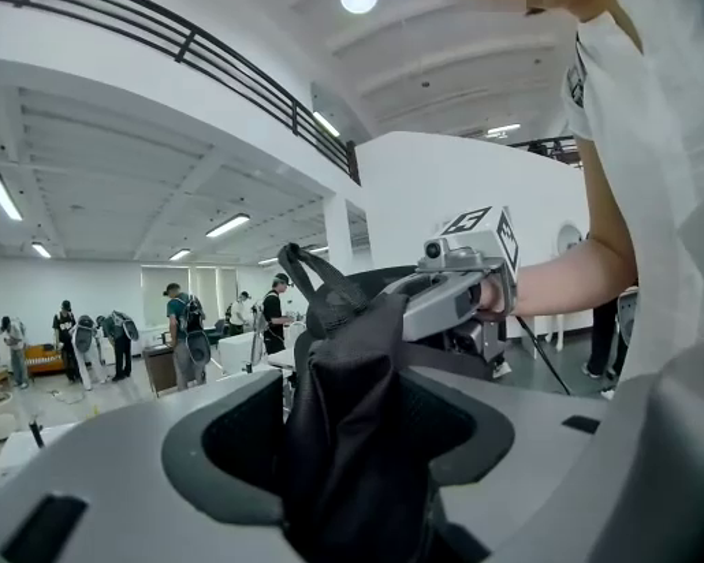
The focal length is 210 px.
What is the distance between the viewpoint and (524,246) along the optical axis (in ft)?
7.71

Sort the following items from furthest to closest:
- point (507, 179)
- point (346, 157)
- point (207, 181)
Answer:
point (346, 157)
point (507, 179)
point (207, 181)

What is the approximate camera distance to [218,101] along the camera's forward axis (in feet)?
3.41

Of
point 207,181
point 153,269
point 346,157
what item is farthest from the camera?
point 153,269

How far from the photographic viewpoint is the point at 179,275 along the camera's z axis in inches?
182.03

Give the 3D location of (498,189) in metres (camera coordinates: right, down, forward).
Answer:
(2.108, -1.283, 2.471)

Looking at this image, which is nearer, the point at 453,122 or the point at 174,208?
the point at 174,208

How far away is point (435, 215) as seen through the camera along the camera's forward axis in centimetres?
289.0

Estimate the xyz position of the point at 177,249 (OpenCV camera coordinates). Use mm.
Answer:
(-4265, -751, 4008)

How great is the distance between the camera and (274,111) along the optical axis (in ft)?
6.23

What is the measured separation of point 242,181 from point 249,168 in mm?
287

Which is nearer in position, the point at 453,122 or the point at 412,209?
the point at 412,209

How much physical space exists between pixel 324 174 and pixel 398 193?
1.37 m

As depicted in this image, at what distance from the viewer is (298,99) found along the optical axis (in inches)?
98.69

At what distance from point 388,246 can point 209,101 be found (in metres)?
2.88

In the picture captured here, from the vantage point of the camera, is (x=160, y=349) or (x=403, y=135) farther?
(x=403, y=135)

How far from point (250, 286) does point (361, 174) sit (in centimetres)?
432.3

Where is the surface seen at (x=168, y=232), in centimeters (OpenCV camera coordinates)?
(-362.5, -93.7, 314.0)

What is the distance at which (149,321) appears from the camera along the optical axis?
3.84 m

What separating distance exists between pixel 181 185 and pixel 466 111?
799.7cm

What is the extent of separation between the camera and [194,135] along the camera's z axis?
105.1 cm

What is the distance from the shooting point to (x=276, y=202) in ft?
10.19

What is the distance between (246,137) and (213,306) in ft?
17.11
